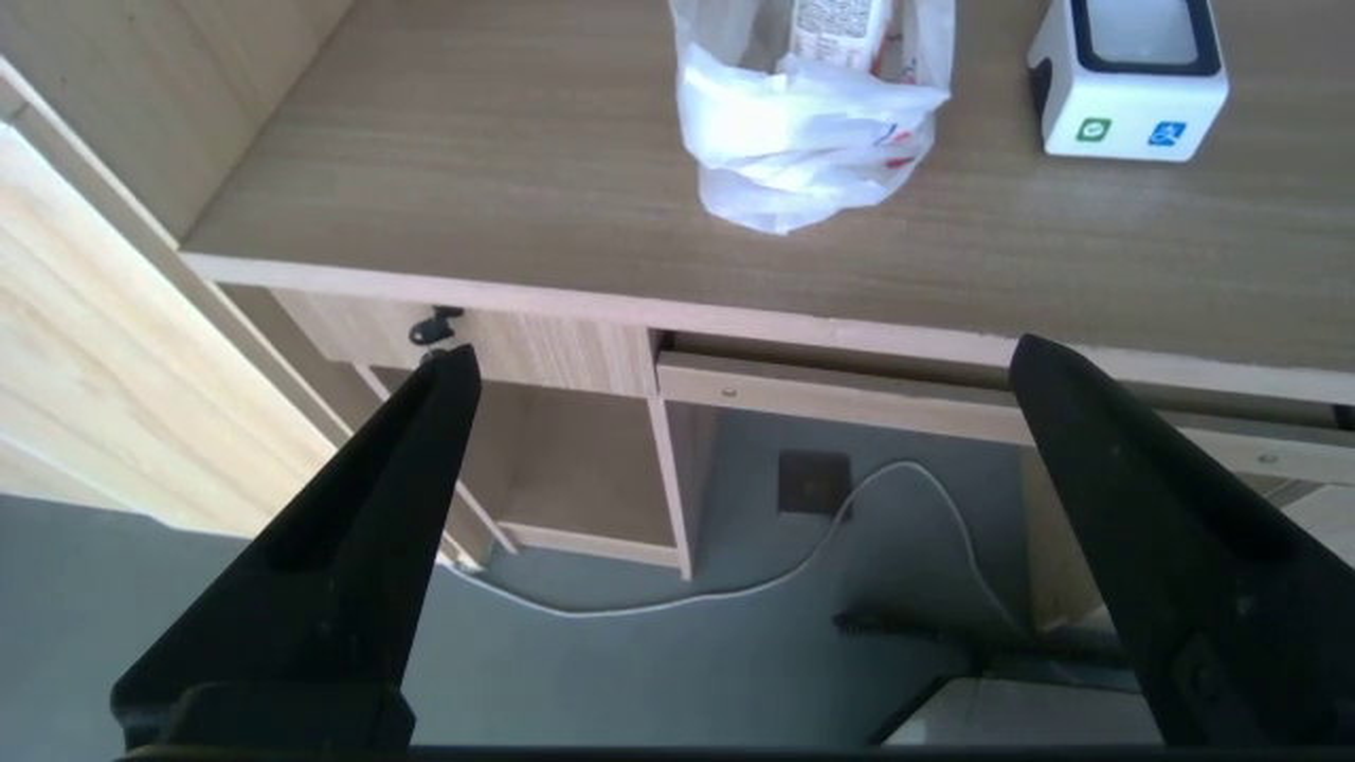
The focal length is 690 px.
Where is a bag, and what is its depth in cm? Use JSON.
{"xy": [807, 136], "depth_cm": 38.4}
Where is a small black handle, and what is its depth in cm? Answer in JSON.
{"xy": [430, 331], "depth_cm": 46.1}
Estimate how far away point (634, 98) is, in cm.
50.5
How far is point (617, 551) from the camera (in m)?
0.962
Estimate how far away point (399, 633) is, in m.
0.097
